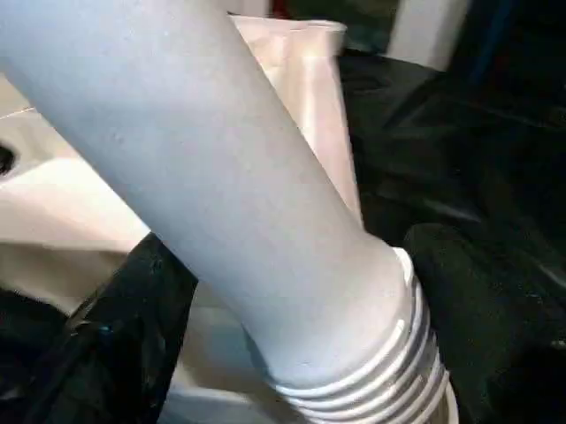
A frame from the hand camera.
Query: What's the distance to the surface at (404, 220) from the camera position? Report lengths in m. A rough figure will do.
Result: 0.23 m
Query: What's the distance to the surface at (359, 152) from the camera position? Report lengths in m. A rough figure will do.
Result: 0.30 m
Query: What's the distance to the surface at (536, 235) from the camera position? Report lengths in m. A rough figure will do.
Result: 0.23 m
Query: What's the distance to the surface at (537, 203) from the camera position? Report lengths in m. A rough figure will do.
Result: 0.26 m
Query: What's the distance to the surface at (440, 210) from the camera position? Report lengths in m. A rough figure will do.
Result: 0.24 m
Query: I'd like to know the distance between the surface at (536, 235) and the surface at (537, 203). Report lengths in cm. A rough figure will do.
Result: 4 cm
